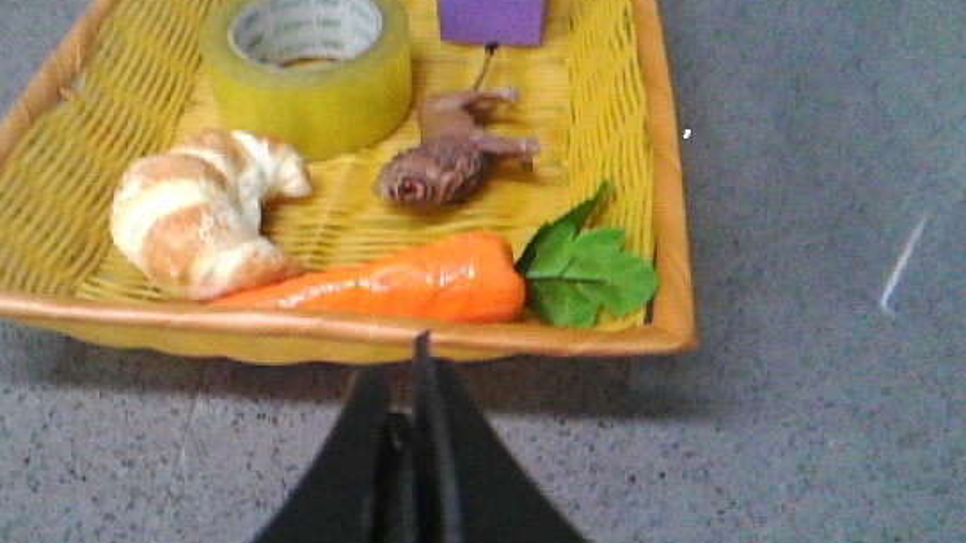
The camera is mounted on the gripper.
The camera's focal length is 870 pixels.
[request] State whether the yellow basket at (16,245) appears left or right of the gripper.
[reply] left
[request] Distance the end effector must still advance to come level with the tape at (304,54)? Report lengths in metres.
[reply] 0.414
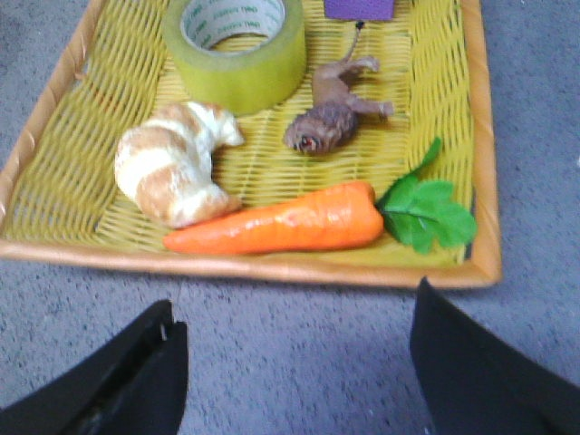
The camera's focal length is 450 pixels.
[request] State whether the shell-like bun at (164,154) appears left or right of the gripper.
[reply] left
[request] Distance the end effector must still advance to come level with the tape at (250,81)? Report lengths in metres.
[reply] 0.246
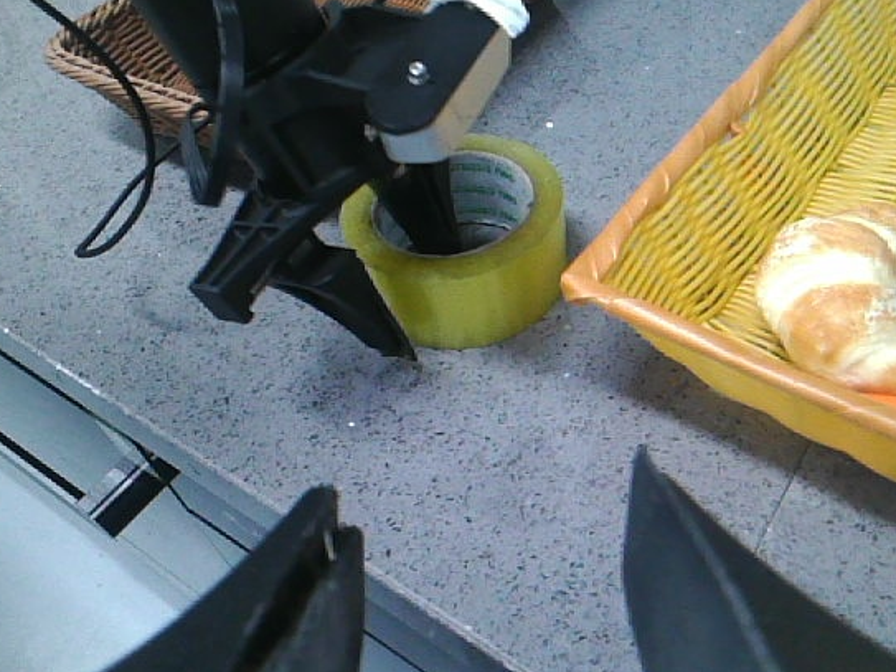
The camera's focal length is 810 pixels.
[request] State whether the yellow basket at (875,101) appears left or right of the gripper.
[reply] right
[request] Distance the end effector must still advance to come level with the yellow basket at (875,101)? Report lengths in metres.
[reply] 0.384
